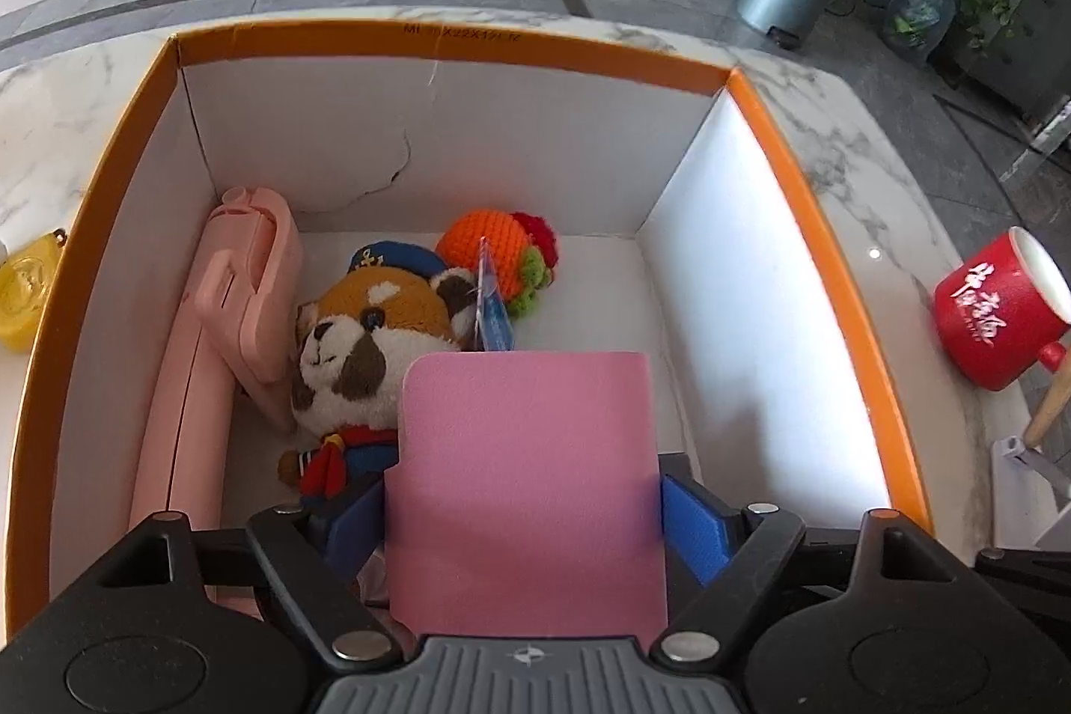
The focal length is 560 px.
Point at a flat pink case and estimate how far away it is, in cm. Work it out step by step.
Location: (527, 486)
Opposite edges: (386, 503), (660, 497)
Apparent span = sqrt((660 - 386)^2 + (503 - 497)^2) = 274 px
True span: about 6.3 cm
Distance from the camera = focal length * true span / apparent span = 560 * 6.3 / 274 = 12.9 cm
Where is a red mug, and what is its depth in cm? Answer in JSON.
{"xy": [998, 322], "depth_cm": 25.2}
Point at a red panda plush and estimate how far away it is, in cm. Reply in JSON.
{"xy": [370, 344], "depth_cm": 16.2}
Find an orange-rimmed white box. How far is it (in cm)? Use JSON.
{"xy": [452, 45], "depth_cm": 16.9}
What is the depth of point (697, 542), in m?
0.107
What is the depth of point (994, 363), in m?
0.268
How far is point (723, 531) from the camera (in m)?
0.097
